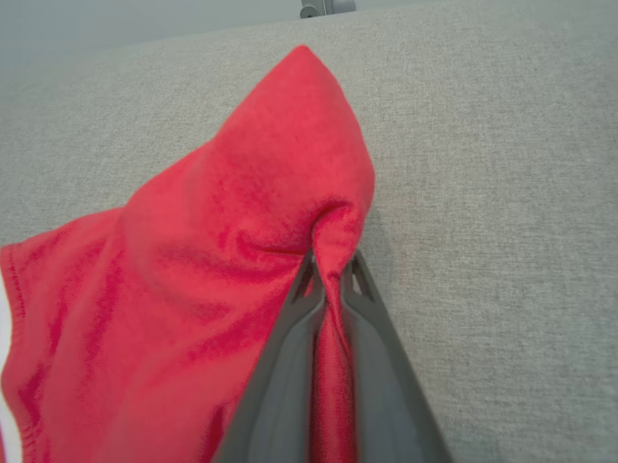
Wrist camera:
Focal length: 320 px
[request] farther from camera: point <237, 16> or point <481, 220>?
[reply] point <237, 16>
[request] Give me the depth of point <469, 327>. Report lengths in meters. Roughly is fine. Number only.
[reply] 0.13
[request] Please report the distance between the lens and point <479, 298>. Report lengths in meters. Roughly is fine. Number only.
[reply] 0.13
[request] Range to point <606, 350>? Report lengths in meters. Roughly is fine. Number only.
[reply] 0.11
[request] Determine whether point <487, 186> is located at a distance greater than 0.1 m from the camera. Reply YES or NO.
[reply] YES
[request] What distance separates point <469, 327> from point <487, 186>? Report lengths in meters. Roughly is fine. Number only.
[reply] 0.07
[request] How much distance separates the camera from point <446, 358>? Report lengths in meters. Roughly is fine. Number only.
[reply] 0.12
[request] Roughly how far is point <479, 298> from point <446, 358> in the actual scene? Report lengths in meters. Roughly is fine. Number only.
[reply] 0.03
